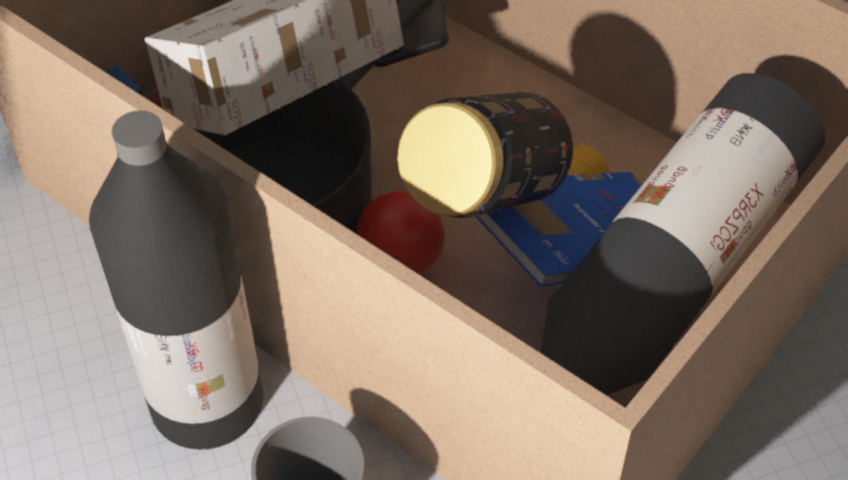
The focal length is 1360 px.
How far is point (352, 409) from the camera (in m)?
1.04
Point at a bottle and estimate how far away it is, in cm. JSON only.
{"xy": [681, 233], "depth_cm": 94.1}
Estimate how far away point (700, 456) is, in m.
1.02
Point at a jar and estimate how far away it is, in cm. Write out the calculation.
Pixel: (484, 153)
Endpoints: (480, 95), (490, 211)
Size in the image = √((490 − 480)² + (211 − 95)²) = 116 px
Actual size ≈ 8.2 cm
Distance from the camera = focal length × actual size / size in the image = 1360 × 8.2 / 116 = 96.1 cm
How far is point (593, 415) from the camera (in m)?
0.80
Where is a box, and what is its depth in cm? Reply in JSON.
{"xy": [264, 56], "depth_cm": 102.0}
